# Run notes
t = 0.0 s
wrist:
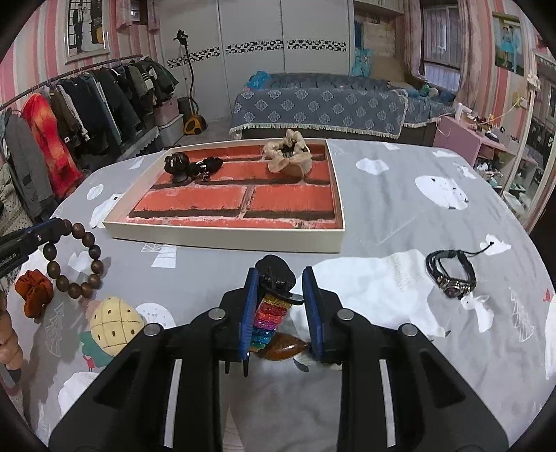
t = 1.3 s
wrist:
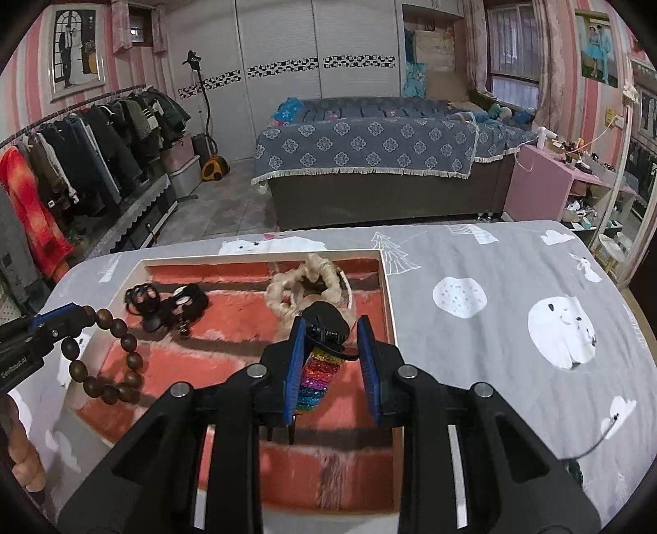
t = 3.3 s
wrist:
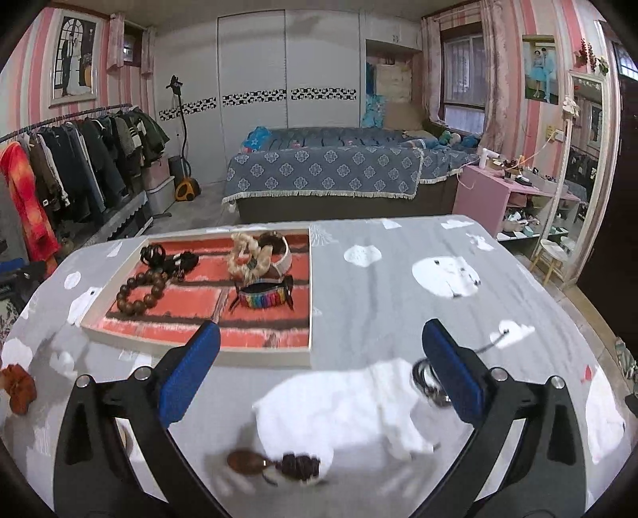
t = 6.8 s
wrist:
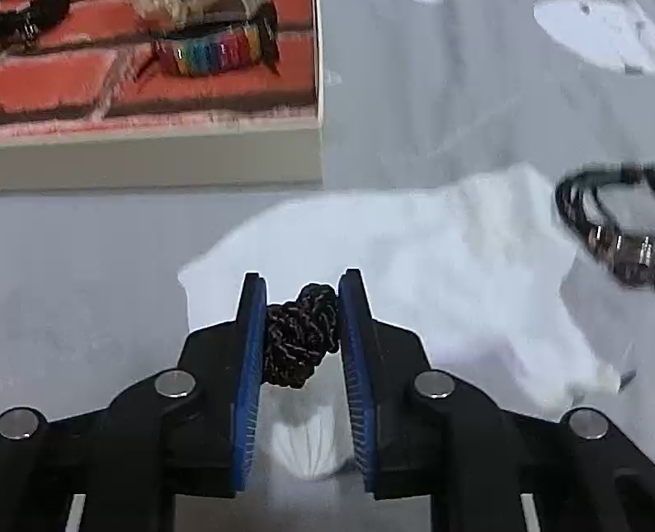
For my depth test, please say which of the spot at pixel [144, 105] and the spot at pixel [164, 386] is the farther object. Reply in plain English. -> Comparing the spot at pixel [144, 105] with the spot at pixel [164, 386], the object at greater depth is the spot at pixel [144, 105].
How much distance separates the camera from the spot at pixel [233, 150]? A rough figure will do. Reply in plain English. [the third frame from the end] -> The camera depth at the spot at pixel [233, 150] is 306 centimeters.
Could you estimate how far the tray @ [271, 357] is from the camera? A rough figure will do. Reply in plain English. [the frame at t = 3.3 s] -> The photo places the tray @ [271, 357] at a depth of 22 centimeters.
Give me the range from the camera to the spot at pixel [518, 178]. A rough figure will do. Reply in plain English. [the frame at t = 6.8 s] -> The estimated depth of the spot at pixel [518, 178] from the camera is 21 centimeters.
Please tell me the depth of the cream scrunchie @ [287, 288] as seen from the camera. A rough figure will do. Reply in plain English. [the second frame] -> The cream scrunchie @ [287, 288] has a depth from the camera of 22 centimeters.
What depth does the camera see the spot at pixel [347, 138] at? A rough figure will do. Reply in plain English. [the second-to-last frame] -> From the lens, the spot at pixel [347, 138] is about 281 centimeters away.
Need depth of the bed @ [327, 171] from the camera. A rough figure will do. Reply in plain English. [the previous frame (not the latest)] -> The estimated depth of the bed @ [327, 171] from the camera is 149 centimeters.
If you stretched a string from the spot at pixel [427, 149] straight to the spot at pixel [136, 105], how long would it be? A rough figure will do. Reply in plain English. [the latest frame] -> Taking depth into account, the spot at pixel [427, 149] and the spot at pixel [136, 105] are 16 centimeters apart.
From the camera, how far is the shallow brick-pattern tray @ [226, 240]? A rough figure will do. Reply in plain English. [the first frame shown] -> By my estimate, the shallow brick-pattern tray @ [226, 240] is 23 centimeters from the camera.
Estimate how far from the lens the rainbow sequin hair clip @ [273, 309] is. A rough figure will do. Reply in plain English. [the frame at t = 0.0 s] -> The photo places the rainbow sequin hair clip @ [273, 309] at a depth of 10 centimeters.
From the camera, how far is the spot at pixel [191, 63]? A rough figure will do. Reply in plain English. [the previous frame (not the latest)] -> The spot at pixel [191, 63] appears at a camera distance of 229 centimeters.
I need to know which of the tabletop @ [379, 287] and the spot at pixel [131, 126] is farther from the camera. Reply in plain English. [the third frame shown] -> Of the tabletop @ [379, 287] and the spot at pixel [131, 126], the one with the larger depth is the spot at pixel [131, 126].
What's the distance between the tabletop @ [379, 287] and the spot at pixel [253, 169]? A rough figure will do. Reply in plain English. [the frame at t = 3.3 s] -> The distance from the tabletop @ [379, 287] to the spot at pixel [253, 169] is 131 centimeters.
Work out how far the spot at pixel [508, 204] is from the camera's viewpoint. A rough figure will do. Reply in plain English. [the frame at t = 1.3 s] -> The spot at pixel [508, 204] sits 148 centimeters from the camera.
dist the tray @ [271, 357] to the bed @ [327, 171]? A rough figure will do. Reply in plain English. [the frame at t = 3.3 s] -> The vector from the tray @ [271, 357] to the bed @ [327, 171] has a length of 142 centimeters.
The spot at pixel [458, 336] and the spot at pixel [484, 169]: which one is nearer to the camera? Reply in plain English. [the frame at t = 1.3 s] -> Comparing the spot at pixel [458, 336] with the spot at pixel [484, 169], the nearer to the camera is the spot at pixel [458, 336].
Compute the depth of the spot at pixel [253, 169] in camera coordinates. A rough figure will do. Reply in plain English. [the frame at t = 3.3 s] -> The spot at pixel [253, 169] lies at roughly 141 centimeters from the camera.
